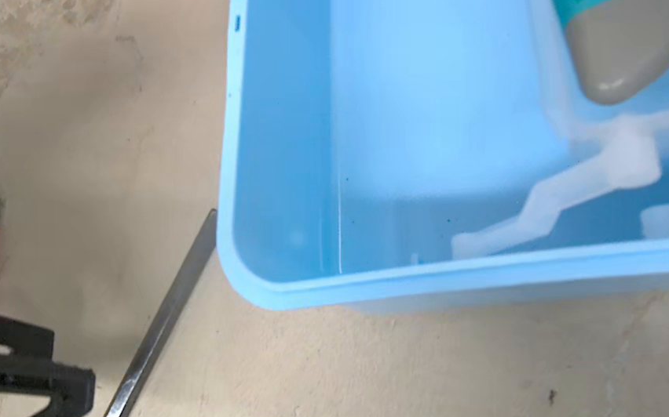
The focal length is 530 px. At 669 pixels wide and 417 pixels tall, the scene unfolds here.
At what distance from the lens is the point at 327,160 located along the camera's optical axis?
0.224 metres

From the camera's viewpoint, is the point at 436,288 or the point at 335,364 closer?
the point at 436,288

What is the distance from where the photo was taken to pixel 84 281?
0.279m

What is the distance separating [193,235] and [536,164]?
6.23 inches

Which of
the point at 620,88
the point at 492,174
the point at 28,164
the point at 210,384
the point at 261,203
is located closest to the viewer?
the point at 620,88

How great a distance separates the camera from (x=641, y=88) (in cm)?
11.1

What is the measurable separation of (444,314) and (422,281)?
0.072 metres

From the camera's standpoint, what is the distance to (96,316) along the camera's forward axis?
0.268m

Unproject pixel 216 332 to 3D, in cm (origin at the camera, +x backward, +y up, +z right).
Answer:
(-23.7, -5.1, -5.1)

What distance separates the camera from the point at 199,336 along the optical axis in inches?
9.47

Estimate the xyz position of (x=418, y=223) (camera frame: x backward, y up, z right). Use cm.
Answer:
(-20.9, -0.5, 3.3)

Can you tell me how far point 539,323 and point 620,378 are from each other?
0.029 metres

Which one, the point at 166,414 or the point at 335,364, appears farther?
the point at 166,414

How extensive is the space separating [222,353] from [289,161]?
3.55 inches

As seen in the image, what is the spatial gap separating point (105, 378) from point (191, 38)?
0.564ft

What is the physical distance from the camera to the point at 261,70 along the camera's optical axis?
184mm

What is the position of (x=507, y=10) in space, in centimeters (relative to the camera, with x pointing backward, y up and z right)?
(-21.9, 7.9, 7.3)

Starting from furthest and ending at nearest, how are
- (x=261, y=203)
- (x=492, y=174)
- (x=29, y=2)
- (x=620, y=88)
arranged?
1. (x=29, y=2)
2. (x=492, y=174)
3. (x=261, y=203)
4. (x=620, y=88)

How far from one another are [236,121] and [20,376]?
0.356 ft

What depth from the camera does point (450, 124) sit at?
8.47 inches

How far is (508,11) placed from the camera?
0.219 metres

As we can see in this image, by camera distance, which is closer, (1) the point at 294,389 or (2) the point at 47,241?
(1) the point at 294,389

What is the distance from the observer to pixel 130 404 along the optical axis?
9.54 inches
